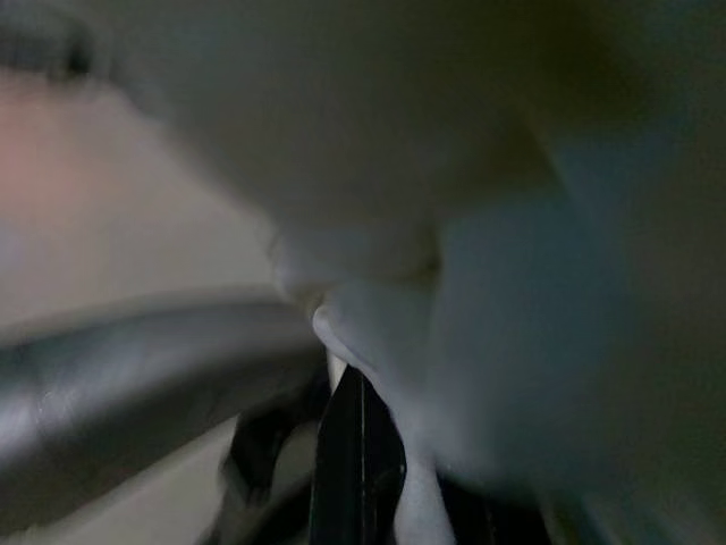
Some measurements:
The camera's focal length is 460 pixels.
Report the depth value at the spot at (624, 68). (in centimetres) approximately 4.7 centimetres
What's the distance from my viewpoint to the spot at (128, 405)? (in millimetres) approximately 228 millimetres
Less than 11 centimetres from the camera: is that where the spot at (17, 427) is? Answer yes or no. no
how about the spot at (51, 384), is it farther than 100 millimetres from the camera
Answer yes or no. yes
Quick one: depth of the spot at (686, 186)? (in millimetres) approximately 80 millimetres
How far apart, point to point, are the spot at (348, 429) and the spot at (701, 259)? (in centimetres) approximately 6.9 centimetres
